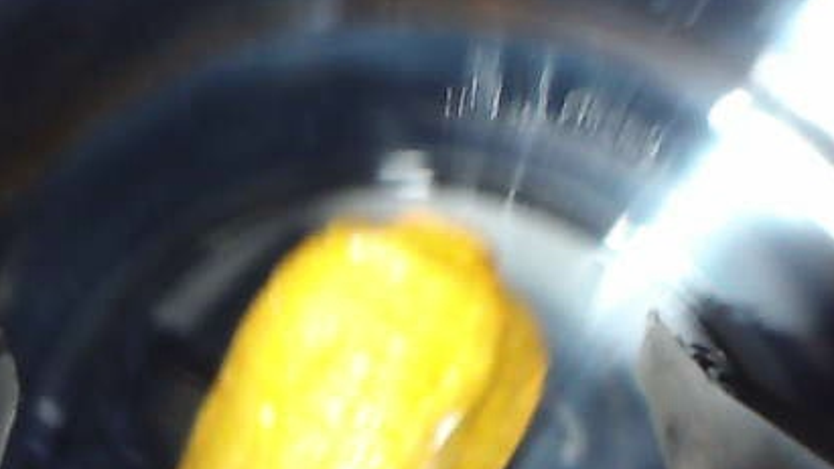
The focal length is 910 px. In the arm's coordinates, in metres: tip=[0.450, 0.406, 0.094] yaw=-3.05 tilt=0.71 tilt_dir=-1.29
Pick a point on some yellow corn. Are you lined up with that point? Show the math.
Yellow corn: pixel (360, 427)
Spot straight below the gripper: (336, 358)
Error right in the picture: about 0.006 m
Error up in the picture: about -0.012 m
Picture right, in the arm's axes = (cos(yaw), sin(yaw)) = (cos(-3.05), sin(-3.05)) = (-0.996, -0.091)
Picture up, in the arm's axes = (-sin(yaw), cos(yaw)) = (0.091, -0.996)
Move = error right * picture right + error up * picture up = 0.006 * (-0.996, -0.091) + (-0.012) * (0.091, -0.996) = (-0.007, 0.011) m
Goal = tip + move = (0.450, 0.406) + (-0.007, 0.011) = (0.443, 0.417) m
Length of the move = sqrt((-0.007)^2 + 0.011^2) = 0.013 m
Lined up (within 0.02 m)? 0.013 < 0.02, so yes
